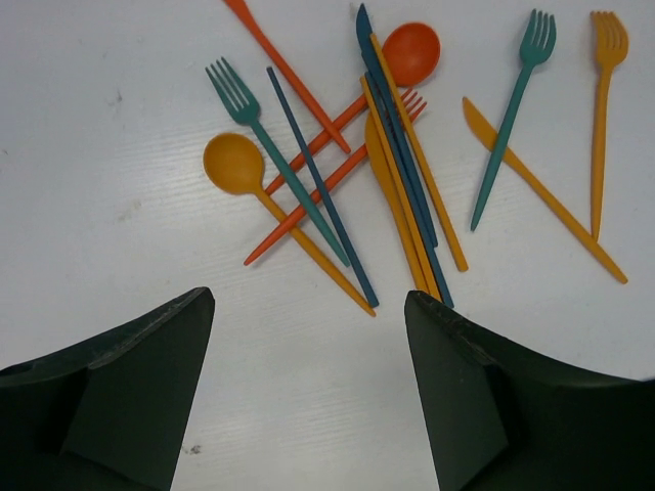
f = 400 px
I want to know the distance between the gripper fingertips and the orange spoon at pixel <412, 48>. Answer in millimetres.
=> 227 mm
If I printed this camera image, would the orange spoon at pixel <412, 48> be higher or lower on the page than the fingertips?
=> higher
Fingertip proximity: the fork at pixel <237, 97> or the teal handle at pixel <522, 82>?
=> the fork
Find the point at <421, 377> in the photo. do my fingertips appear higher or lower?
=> higher
